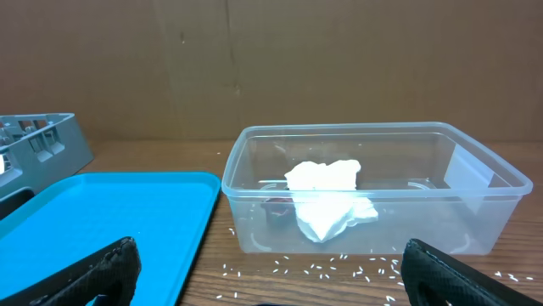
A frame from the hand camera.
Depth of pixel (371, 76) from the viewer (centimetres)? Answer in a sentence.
Seen from the camera, pixel (371, 76) lies at a depth of 55.4 cm.
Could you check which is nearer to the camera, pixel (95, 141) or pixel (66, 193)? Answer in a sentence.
Comparing how far pixel (95, 141) and pixel (66, 193) are from the camera, the nearer is pixel (66, 193).
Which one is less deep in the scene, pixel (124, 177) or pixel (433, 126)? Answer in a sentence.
Comparing how far pixel (124, 177) and pixel (433, 126) are from the camera, the nearer is pixel (433, 126).
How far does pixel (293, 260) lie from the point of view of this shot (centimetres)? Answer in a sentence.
Relative to the camera, pixel (293, 260) sits at a depth of 32.6 cm.
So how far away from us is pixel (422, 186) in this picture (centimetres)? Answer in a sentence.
Pixel (422, 186) is at a depth of 44.3 cm.
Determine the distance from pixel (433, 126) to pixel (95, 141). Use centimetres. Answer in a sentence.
The estimated distance from pixel (95, 141) to pixel (433, 126) is 75.2 cm.
